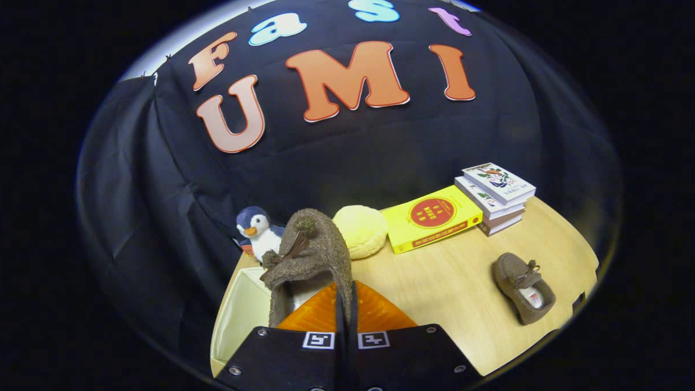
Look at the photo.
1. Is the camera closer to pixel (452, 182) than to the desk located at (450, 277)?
No
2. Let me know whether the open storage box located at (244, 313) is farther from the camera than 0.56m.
No
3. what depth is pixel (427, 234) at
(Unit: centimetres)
42.1cm.
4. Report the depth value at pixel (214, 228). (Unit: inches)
Estimated at 29.8in.
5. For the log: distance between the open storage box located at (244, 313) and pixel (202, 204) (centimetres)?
It's about 70.6cm.
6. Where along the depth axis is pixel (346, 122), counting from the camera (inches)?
22.4in from the camera.
